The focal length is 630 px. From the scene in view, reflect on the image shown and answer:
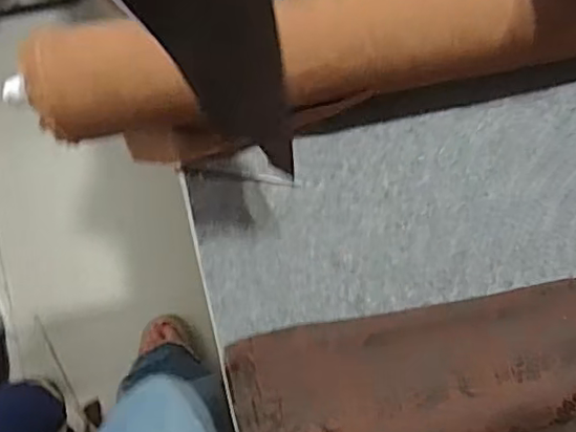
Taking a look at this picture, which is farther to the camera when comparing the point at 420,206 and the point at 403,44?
the point at 420,206

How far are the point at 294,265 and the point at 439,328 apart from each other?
0.199 m

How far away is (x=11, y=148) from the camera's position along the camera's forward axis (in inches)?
62.49

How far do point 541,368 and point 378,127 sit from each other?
1.212ft

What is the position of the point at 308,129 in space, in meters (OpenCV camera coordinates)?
(0.031, -0.106, 0.804)

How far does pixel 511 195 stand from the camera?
2.646ft

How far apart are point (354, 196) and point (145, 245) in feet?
2.765

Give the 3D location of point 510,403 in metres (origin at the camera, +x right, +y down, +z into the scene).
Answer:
(0.268, 0.224, 0.711)

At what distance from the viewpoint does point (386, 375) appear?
2.467ft

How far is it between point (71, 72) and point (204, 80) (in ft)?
0.497

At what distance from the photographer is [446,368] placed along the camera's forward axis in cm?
74.6

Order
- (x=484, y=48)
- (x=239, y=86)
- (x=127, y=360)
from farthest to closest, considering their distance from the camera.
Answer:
(x=127, y=360)
(x=484, y=48)
(x=239, y=86)

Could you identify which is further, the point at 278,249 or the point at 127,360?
the point at 127,360

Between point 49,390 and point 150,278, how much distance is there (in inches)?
12.75

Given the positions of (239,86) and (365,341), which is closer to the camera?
(239,86)

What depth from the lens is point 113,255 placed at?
5.083 ft

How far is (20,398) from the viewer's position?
1275 mm

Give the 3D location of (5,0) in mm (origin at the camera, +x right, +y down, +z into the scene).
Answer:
(-637, -492, 1632)

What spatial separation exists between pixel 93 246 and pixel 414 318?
98.1 cm

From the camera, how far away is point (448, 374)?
742 millimetres

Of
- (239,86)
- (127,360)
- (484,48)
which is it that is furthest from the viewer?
(127,360)

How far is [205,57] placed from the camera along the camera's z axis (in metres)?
0.659

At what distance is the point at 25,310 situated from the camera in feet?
5.014
